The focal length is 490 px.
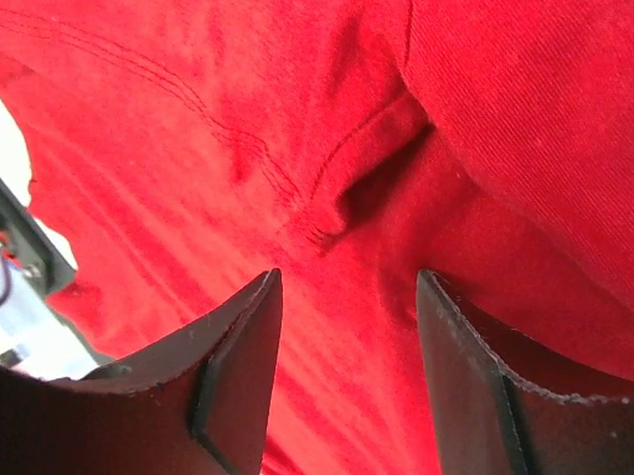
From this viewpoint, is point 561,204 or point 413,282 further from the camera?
point 413,282

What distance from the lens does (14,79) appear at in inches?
10.65

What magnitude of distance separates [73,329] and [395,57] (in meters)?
0.459

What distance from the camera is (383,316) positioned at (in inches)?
6.48

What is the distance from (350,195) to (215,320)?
0.186ft

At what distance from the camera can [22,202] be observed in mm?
412

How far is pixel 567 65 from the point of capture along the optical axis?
3.45 inches

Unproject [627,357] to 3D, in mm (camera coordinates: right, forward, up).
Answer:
(74, 112, -29)

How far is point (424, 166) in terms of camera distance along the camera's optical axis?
0.408 ft

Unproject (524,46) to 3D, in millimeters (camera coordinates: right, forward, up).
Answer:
(40, 90, 37)

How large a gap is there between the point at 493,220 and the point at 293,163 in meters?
0.060

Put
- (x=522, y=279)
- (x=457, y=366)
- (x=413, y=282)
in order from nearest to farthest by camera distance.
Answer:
1. (x=457, y=366)
2. (x=522, y=279)
3. (x=413, y=282)

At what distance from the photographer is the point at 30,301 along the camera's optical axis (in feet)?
1.806

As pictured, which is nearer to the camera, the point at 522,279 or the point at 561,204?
the point at 561,204

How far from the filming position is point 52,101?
10.09 inches

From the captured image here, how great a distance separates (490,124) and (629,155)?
0.027 metres

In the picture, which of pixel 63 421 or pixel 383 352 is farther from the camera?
pixel 383 352

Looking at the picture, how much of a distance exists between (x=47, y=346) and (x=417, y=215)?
2.009 ft

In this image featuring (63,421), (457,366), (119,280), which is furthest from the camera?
(119,280)

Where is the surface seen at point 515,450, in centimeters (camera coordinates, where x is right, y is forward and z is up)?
(2.5, 6.1, -2.7)

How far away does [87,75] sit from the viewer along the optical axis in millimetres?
201

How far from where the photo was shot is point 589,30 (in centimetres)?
8.3
